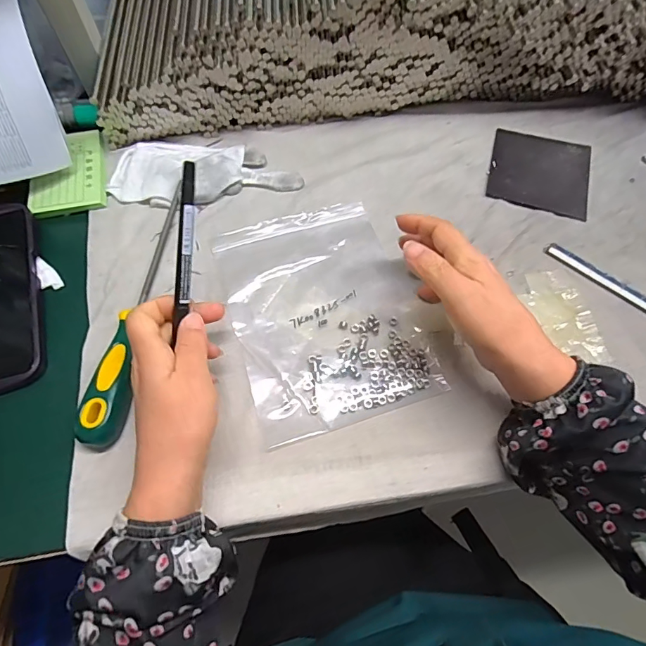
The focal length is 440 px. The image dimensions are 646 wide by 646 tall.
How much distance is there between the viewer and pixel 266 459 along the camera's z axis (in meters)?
0.324

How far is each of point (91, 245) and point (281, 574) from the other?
36.7 centimetres

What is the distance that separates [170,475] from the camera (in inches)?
9.77

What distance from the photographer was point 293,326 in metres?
0.371

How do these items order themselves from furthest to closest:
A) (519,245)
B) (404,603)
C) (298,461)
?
1. (519,245)
2. (404,603)
3. (298,461)

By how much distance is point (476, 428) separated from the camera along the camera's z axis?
33.7cm

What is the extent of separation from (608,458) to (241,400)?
0.248 m

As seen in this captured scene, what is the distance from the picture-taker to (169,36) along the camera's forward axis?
0.394 metres

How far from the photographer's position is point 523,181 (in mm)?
442

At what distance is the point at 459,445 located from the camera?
0.331 metres

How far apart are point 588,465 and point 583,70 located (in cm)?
38.8

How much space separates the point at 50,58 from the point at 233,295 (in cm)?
35.0

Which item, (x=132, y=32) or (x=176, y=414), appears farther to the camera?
(x=132, y=32)

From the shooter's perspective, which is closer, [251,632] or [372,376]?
[372,376]

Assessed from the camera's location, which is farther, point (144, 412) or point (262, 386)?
point (262, 386)

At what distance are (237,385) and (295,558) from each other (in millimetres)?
222

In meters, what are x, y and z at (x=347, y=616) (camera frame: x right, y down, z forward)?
(0.023, 0.273, 0.410)

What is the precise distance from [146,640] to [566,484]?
269 millimetres

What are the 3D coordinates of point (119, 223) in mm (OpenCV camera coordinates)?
(-190, -93, 409)

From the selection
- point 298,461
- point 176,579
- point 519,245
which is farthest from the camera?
point 519,245

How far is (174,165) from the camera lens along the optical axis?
0.434m

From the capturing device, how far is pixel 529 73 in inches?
17.82

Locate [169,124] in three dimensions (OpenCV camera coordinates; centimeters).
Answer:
(-15.4, -19.9, 44.0)
